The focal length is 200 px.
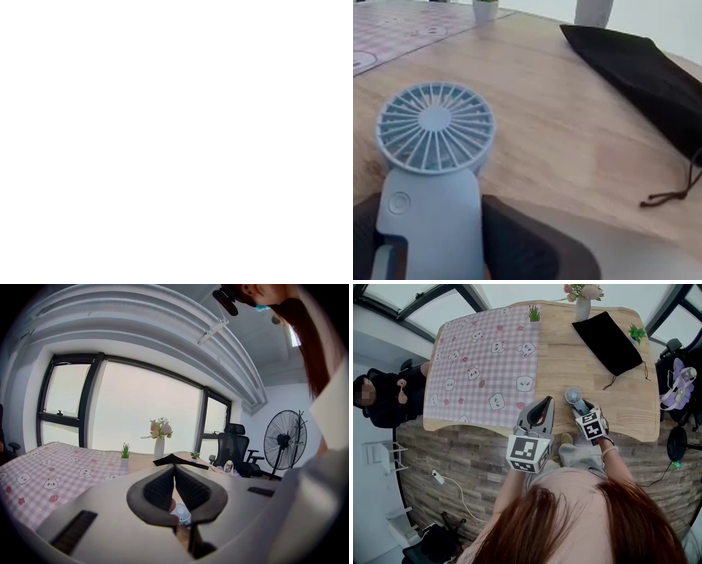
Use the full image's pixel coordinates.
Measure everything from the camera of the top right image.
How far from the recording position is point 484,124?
0.360 ft

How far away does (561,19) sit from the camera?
0.891 metres

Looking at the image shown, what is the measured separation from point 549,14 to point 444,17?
0.637 meters

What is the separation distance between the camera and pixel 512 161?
0.153 meters

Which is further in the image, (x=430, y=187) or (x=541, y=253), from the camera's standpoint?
(x=430, y=187)

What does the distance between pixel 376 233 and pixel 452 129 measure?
0.064 meters

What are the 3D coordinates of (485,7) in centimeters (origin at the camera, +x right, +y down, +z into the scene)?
(-7.4, -30.3, 40.3)

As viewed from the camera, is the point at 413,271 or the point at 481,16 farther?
the point at 481,16

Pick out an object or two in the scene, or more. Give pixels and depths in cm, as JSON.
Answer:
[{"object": "small light-blue hand fan", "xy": [431, 199], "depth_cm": 8.5}]

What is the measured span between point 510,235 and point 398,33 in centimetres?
40.0

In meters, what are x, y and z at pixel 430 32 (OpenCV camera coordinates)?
(-0.174, -0.209, 0.323)

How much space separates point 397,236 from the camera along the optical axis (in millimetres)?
73

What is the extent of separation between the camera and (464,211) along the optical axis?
8.7cm

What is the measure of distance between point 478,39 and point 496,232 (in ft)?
1.101

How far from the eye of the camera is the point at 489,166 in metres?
0.144

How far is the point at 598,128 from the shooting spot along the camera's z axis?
209mm

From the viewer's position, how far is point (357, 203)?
0.065m
